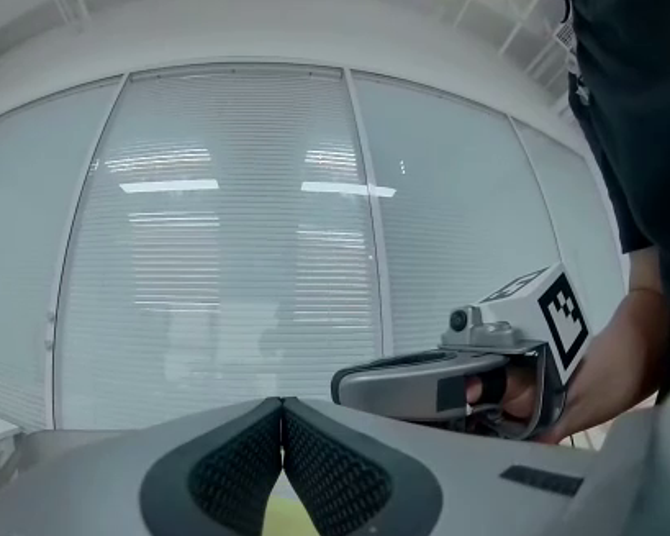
[request] Point column 279, row 153 or point column 282, row 310: which one is nearer the camera?
[reply] Point column 282, row 310 is the nearer one.
[request] Can you tell me which is farther away, point column 464, row 127 or point column 462, row 338?
[reply] Point column 464, row 127, it's more distant.
[request] Tell me the distance from the viewpoint to point column 81, row 264.
[reply] The depth is 22.0in.
[request] Is point column 280, row 371 more in the foreground than point column 294, row 127? Write 1 for yes and 0 for no.
[reply] 1
[request] Not the pixel distance, the real one: how far is point column 280, row 371 from point column 282, row 310?
[reply] They're about 6.9in apart.
[request] What distance separates point column 294, row 127 from point column 464, row 127?
[reply] approx 34.6in
